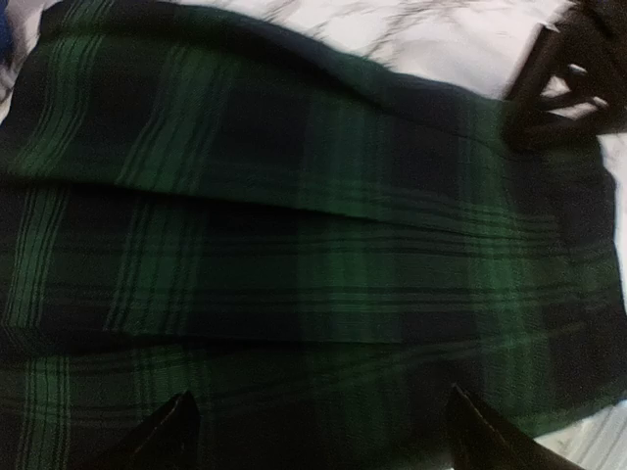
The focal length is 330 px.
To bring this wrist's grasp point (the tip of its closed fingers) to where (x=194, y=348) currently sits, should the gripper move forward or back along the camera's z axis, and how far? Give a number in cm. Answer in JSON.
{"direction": "forward", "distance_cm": 3.3}

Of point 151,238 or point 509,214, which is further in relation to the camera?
point 509,214

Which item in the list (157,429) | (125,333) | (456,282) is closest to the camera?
(157,429)

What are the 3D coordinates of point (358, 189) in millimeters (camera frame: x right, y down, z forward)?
(18, -24, 150)

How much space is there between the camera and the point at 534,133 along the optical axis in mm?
156

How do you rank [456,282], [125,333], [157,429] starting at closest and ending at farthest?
[157,429] < [125,333] < [456,282]

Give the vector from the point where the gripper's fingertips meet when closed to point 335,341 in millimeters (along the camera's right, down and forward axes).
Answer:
(6, -12, 39)

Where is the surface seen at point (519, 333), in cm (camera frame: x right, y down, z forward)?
(9.8, 4.5, 13.8)

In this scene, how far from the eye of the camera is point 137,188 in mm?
134

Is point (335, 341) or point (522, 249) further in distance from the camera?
point (522, 249)

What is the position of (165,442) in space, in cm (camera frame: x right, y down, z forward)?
(-4.1, 5.4, 7.1)

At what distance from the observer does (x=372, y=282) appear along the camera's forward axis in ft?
0.46

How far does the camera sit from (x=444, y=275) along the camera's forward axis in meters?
0.14

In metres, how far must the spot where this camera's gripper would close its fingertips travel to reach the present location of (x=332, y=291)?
0.05

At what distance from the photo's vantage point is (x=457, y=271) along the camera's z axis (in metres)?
0.14

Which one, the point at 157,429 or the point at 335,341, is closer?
the point at 157,429

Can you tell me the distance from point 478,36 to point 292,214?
24.9cm

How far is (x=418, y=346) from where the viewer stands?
13.3 centimetres

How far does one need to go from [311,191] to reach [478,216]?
8.5 cm

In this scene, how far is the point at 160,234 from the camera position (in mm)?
133

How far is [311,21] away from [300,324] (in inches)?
8.98

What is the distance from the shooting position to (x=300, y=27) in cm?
22.0

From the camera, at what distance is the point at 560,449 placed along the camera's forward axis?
0.15 metres

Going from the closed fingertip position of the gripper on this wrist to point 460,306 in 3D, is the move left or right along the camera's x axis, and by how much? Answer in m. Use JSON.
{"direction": "right", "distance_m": 0.064}

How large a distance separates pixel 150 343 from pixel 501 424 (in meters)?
0.13

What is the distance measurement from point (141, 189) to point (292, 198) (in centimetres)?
7.0

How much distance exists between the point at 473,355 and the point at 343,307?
0.214 ft
